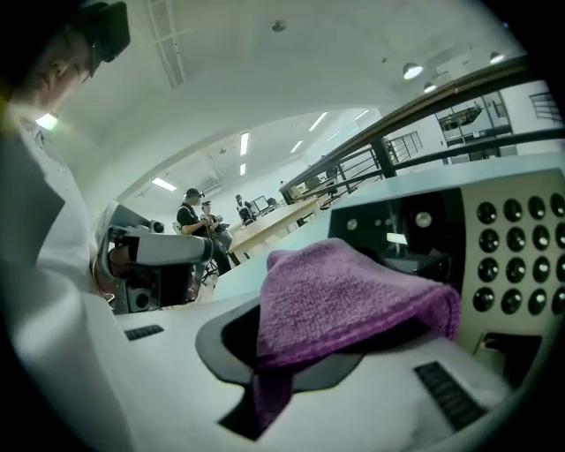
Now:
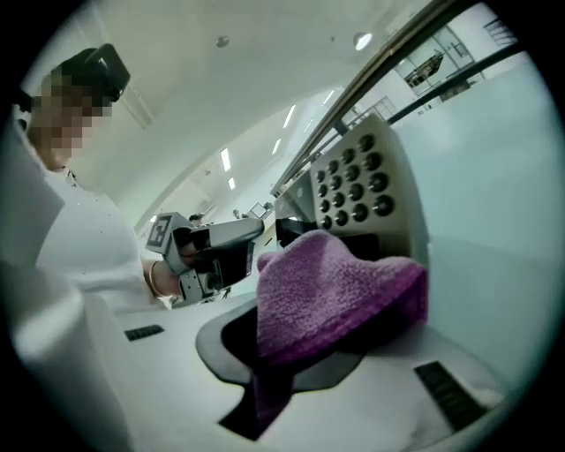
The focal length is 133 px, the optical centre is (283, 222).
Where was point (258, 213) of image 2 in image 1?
[260, 205]
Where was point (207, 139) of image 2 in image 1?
[233, 117]
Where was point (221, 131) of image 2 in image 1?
[249, 114]
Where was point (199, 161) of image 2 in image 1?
[218, 136]
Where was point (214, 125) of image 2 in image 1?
[244, 106]
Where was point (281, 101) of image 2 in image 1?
[316, 103]
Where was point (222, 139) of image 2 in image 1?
[247, 121]
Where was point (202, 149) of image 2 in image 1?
[225, 125]
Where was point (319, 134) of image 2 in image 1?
[353, 146]
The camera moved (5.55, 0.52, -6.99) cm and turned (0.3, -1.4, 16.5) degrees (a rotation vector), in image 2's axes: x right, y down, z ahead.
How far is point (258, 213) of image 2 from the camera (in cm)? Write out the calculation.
Match in image 1: (260, 205)
Lens distortion: small
Without the rotation = (260, 205) rotated by (-0.3, 1.4, -16.5) degrees = (260, 213)
Shift in x = 260 − 258 = 2 px, too small to triangulate
Depth ≈ 431.2 cm
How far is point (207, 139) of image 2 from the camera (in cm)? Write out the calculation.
Match in image 1: (233, 117)
Lens distortion: too large to triangulate
Depth ≈ 165.7 cm
